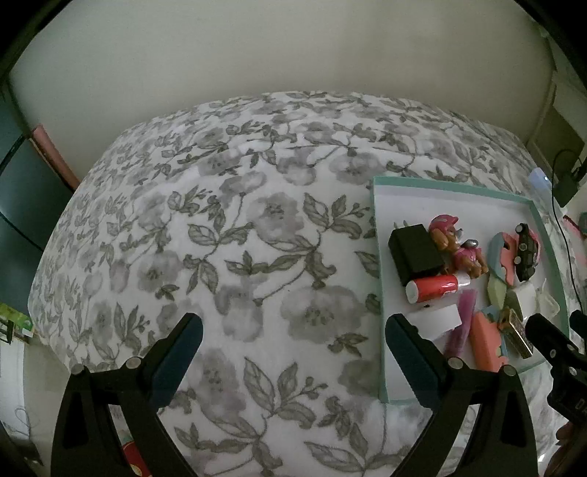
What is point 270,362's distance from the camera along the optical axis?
18.8 cm

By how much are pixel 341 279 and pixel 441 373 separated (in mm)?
159

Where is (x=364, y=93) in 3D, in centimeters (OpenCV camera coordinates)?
(16.3, -36.4, 40.4)

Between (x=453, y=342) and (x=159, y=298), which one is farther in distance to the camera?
(x=159, y=298)

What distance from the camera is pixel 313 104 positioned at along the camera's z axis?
0.39m

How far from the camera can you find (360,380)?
0.555 feet

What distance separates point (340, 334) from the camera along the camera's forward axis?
19.2 cm

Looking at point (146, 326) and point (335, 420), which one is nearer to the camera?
point (335, 420)

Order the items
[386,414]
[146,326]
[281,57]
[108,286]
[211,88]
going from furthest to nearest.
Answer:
[211,88] > [281,57] > [108,286] > [146,326] > [386,414]

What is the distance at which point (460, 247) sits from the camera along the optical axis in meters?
0.19

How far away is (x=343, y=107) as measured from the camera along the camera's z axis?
37.3cm

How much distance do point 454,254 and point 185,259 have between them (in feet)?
0.99

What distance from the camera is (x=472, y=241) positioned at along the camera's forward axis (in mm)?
179

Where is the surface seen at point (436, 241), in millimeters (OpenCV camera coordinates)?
(141, -10, 189)

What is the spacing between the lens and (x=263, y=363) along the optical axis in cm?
18.8

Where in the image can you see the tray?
(382, 341)

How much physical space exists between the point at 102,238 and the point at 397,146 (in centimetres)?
52.6

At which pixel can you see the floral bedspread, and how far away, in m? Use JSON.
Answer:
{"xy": [220, 239], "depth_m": 0.260}

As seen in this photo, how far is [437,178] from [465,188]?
51 mm
